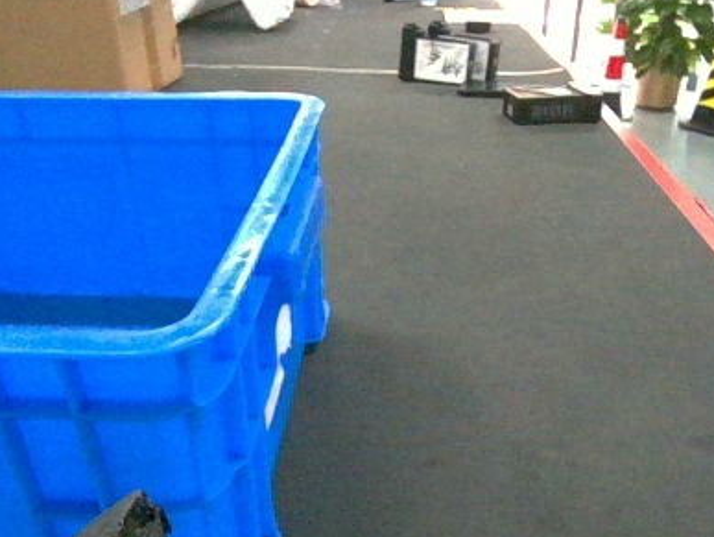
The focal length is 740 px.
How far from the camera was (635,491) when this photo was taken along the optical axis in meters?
0.400

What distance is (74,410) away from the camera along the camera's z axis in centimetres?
25.1

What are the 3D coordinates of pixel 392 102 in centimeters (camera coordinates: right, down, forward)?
(6.1, -27.9, 128.5)

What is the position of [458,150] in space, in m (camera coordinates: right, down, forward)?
(0.140, -0.159, 1.024)

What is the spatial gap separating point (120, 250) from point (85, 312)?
0.181ft

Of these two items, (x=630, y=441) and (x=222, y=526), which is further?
(x=630, y=441)

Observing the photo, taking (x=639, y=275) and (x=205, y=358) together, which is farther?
(x=639, y=275)

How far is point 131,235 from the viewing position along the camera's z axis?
56.4cm

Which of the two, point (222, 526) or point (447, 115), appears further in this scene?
point (447, 115)

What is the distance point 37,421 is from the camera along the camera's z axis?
258mm

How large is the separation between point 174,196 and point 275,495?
24.1 cm

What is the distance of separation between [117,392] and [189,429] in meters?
0.028

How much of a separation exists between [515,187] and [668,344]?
1.222 feet

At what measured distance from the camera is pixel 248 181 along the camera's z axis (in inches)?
21.11

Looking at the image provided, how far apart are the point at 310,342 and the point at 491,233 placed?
0.942 feet

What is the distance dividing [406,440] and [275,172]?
0.185m

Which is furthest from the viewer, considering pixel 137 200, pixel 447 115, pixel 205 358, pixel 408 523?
pixel 447 115

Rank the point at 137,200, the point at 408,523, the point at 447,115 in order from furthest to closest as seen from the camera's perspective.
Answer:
the point at 447,115
the point at 137,200
the point at 408,523

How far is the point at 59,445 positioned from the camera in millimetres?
264

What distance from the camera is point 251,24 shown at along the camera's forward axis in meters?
2.108

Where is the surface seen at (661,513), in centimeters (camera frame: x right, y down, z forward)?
(16.7, 13.4, 38.4)

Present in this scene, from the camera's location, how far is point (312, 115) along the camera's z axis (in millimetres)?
470

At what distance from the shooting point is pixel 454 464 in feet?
1.406
